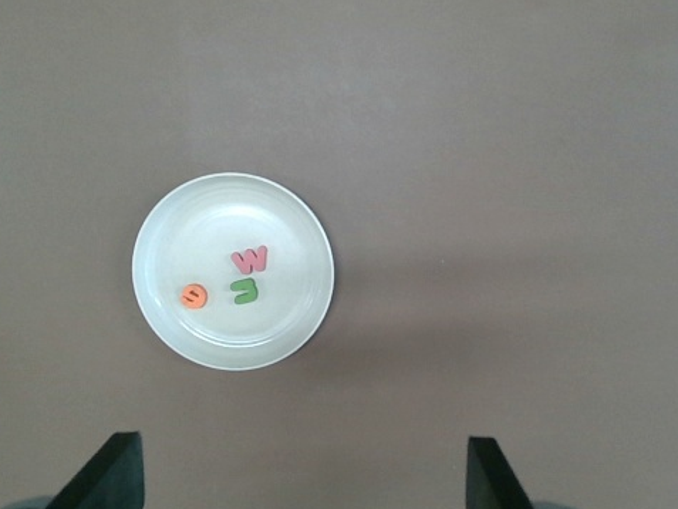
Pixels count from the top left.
* **the plate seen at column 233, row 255 along-axis offset from the gripper tips:** 39.4 centimetres
* **the plate L-R distance from jaws:** left 9.8 centimetres
* **gripper-frame vertical shift to the plate:** up 0.6 centimetres
